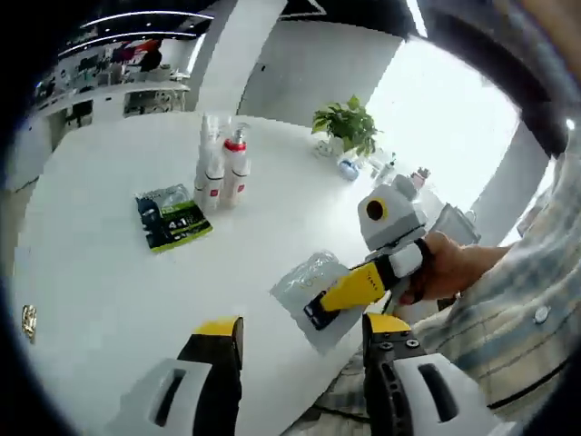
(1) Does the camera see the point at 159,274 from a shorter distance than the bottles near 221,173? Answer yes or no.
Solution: Yes
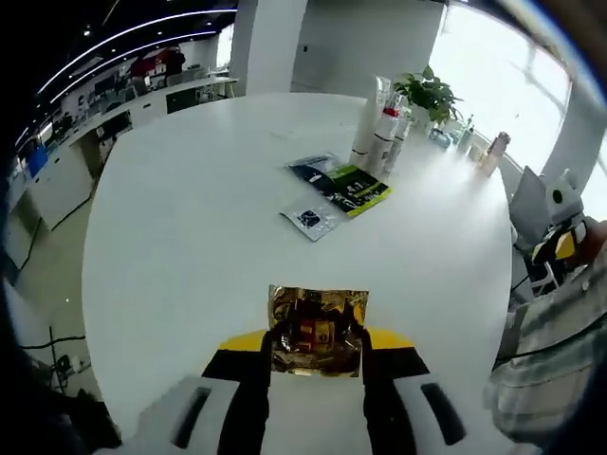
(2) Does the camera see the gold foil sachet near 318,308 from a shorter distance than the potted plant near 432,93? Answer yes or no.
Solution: Yes
